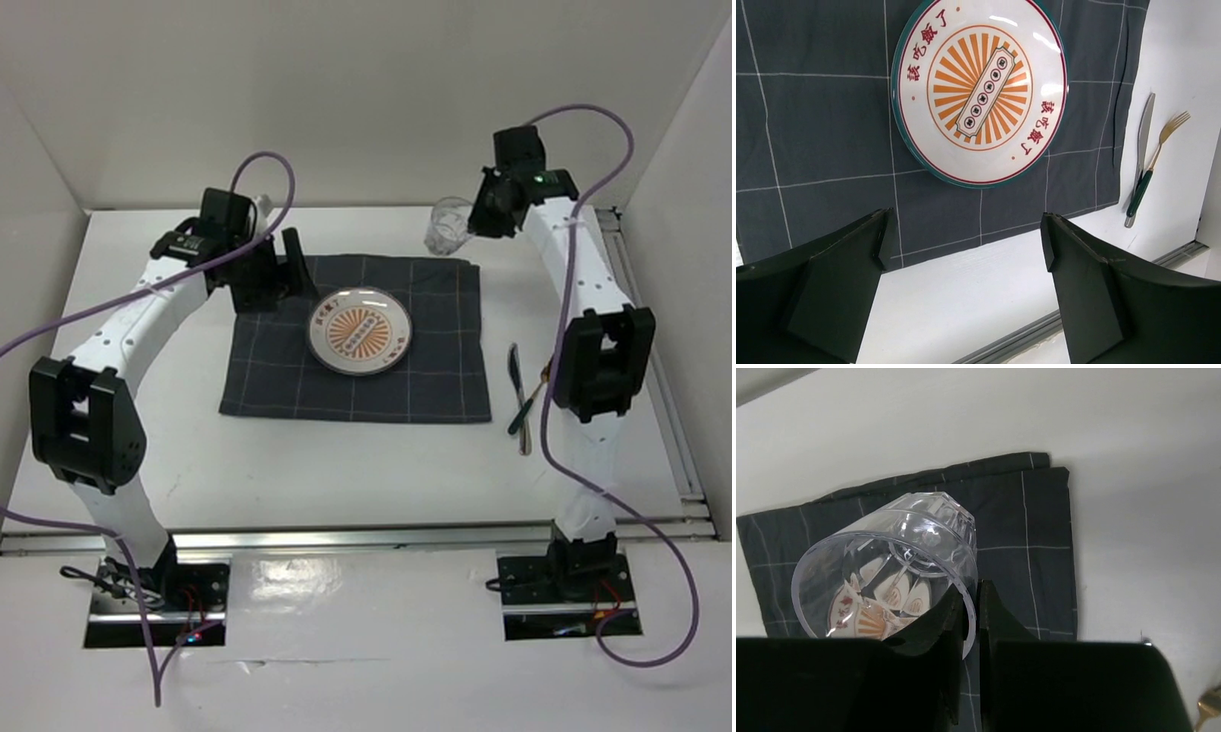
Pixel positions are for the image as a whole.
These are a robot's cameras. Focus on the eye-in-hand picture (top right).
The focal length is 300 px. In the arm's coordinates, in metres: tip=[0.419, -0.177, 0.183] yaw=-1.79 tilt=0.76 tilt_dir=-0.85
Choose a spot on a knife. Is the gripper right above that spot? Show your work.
Knife: pixel (1143, 136)
Going straight down, the gripper lands at: (890, 159)
Offset right in the image: about 0.385 m
Offset up in the image: about 0.000 m
Image right, in the arm's axes = (cos(yaw), sin(yaw)) = (cos(-1.79), sin(-1.79)) = (-0.217, -0.976)
Image up, in the arm's axes = (-sin(yaw), cos(yaw)) = (0.976, -0.217)
Move = offset right * image right + offset up * image up = 0.385 * (-0.217, -0.976) + 0.000 * (0.976, -0.217) = (-0.084, -0.376) m
Target = tip + move = (0.419, -0.177) + (-0.084, -0.376) = (0.335, -0.553) m
Length of the move = sqrt((-0.084)^2 + (-0.376)^2) = 0.385 m
Lined up (within 0.02 m)? 0.385 >= 0.02, so no
